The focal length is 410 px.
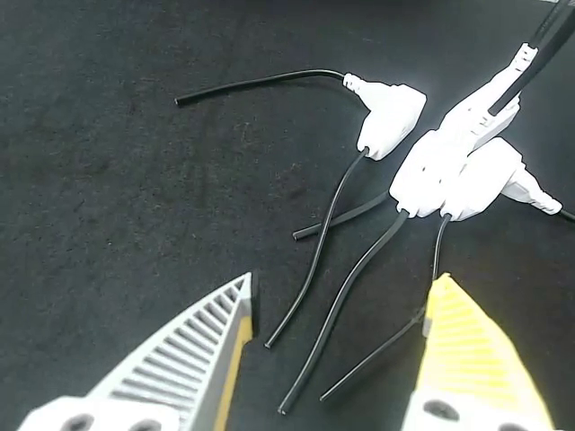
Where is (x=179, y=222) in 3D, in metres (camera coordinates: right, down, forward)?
(-0.056, 0.007, 0.234)

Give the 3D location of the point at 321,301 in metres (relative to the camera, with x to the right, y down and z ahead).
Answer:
(0.023, 0.048, 0.216)

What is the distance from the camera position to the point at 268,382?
0.195 m

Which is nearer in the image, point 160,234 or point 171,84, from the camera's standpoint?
point 160,234

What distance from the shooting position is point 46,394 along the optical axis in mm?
186

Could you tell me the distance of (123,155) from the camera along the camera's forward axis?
25.4cm

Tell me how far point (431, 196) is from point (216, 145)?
0.135 metres

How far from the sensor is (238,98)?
0.937 feet

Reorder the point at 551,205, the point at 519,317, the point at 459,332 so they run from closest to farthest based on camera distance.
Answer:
the point at 459,332
the point at 519,317
the point at 551,205

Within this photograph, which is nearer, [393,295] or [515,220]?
[393,295]

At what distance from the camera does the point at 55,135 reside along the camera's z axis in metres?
0.258

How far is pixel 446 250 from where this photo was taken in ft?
0.780

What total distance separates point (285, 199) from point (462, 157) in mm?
108

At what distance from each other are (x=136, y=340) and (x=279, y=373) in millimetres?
72

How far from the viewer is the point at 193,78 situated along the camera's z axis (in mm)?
291

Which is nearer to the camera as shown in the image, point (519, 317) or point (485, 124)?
point (519, 317)

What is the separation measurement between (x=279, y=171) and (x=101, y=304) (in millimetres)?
125

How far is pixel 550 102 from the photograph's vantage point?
308 mm

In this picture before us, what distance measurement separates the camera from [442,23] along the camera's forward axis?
34.7 cm

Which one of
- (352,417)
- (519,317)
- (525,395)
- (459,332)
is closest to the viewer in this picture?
(525,395)

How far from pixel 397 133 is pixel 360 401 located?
15.7 centimetres

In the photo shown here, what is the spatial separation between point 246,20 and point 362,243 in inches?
8.23

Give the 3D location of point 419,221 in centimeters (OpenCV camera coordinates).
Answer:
(8.5, 0.6, 24.6)
